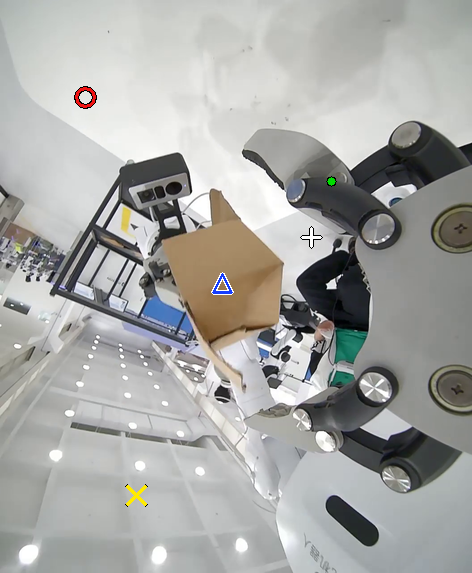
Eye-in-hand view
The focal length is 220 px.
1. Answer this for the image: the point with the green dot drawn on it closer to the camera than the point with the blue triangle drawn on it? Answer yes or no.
yes
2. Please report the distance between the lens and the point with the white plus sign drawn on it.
approx. 1766 mm
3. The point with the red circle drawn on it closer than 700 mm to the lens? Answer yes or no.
yes
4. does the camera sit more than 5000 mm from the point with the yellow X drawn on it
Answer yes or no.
no
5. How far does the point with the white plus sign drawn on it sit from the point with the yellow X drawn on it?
approx. 4115 mm
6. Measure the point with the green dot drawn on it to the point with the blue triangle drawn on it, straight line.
approx. 98 mm
